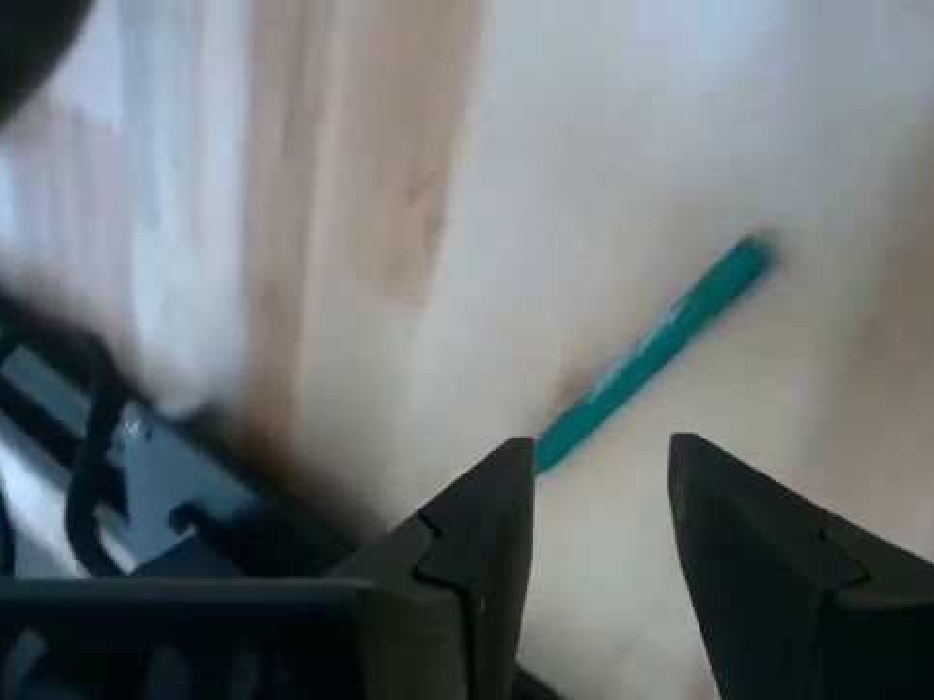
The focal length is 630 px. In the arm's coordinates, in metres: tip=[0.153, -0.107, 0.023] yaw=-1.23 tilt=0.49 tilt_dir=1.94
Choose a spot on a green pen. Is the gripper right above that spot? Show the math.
Green pen: pixel (650, 354)
Where the gripper would land: (673, 389)
Offset right in the image ≈ -0.005 m
Offset up in the image ≈ 0.008 m
Image right, in the arm's axes = (cos(yaw), sin(yaw)) = (cos(-1.23), sin(-1.23)) = (0.334, -0.942)
Image up, in the arm's axes = (-sin(yaw), cos(yaw)) = (0.942, 0.334)
Move = offset right × image right + offset up × image up = -0.005 × (0.334, -0.942) + 0.008 × (0.942, 0.334) = (0.006, 0.007) m
Target = tip + move = (0.153, -0.107) + (0.006, 0.007) = (0.159, -0.100) m
Length of the move = √(0.006² + 0.007²) = 0.009 m
Lined up (within 0.02 m)? 0.009 < 0.02, so yes
